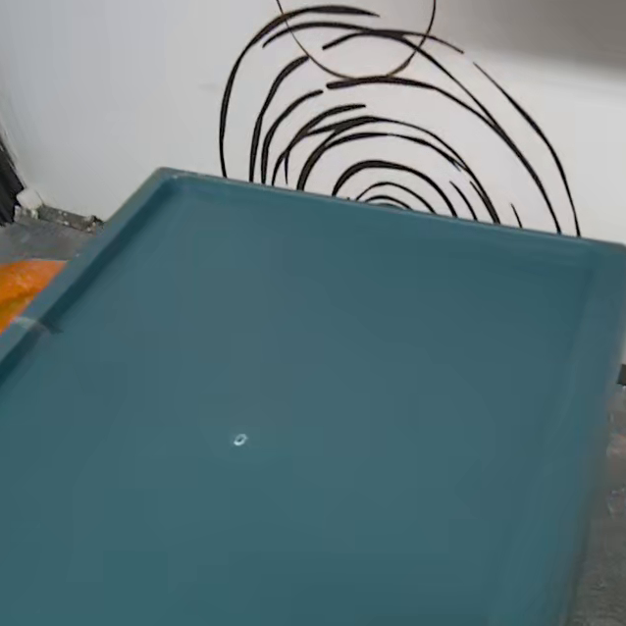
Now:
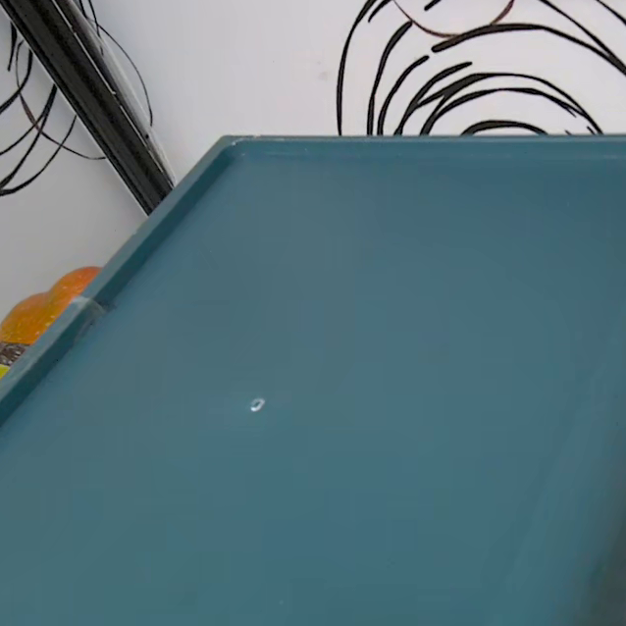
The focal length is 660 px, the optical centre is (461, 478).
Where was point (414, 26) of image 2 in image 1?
[310, 61]
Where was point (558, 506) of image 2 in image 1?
[526, 537]
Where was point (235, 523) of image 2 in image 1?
[232, 547]
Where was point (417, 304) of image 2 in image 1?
[382, 357]
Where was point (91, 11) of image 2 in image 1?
out of view
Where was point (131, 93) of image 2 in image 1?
out of view
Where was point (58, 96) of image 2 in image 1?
out of view
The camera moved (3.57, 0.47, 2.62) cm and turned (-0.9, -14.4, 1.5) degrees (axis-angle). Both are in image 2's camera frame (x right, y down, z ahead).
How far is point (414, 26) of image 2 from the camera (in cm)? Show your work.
In image 1: (310, 61)
Lens distortion: small, but non-square pixels can throw off triangulation
Estimated depth ~ 43.9 cm
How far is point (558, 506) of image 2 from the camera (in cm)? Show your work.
In image 1: (526, 537)
Lens distortion: small
With the camera's turn undone = (526, 537) rotated by (0.9, 14.4, -1.5) degrees = (703, 526)
Disparity in x = 703 - 558 = 145 px
Pixels from centre = 703 - 461 = 242 px
Depth = (focal length * move right - pixels from centre * move ahead) / disparity = (660 * 3.57 - 242 * 2.62) / 145 = (2356.2 - 634.04) / 145 = 1722.16 / 145 = 11.9 cm
